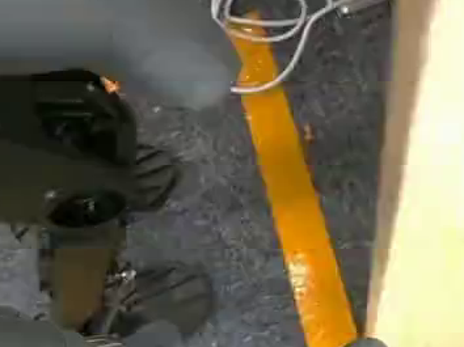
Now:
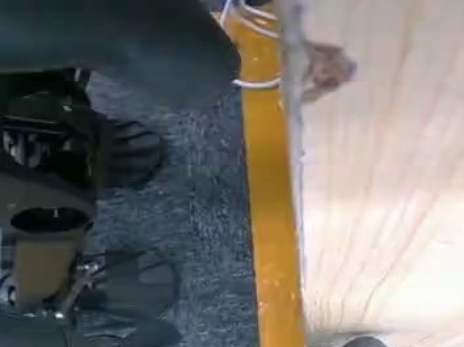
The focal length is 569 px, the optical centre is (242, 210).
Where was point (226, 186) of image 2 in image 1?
[243, 192]
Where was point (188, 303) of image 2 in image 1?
[225, 311]
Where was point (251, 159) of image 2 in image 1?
[263, 160]
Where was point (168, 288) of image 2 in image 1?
[203, 301]
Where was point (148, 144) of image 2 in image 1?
[160, 164]
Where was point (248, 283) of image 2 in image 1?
[283, 282]
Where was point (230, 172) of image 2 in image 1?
[244, 177]
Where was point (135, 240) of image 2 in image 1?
[162, 258]
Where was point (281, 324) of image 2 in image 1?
[323, 317]
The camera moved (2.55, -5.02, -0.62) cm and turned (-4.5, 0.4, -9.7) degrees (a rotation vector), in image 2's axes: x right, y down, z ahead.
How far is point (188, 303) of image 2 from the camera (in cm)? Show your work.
Match in image 1: (225, 311)
Lens distortion: small
With the camera's turn undone = (225, 311) rotated by (4.5, -0.4, 9.7) degrees = (208, 261)
Parallax in y = 261 - 303 = -42 px
Pixels from centre = 261 - 210 = 51 px
Depth = (focal length * move down - pixels from centre * move ahead) / parallax = (569 * (-5.02) - 51 * (-0.62)) / (-42) = (-2856.38 - (-31.62)) / (-42) = -2824.76 / (-42) = 67.3 cm
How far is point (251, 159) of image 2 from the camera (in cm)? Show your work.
Match in image 1: (263, 160)
Lens distortion: small
With the camera's turn undone = (263, 160) rotated by (4.5, -0.4, 9.7) degrees = (271, 119)
Parallax in y = 119 - 159 = -40 px
Pixels from centre = 119 - 210 = -91 px
Depth = (focal length * move down - pixels from centre * move ahead) / parallax = (569 * (-5.02) - (-91) * (-0.62)) / (-40) = (-2856.38 - 56.42) / (-40) = -2912.8 / (-40) = 72.8 cm
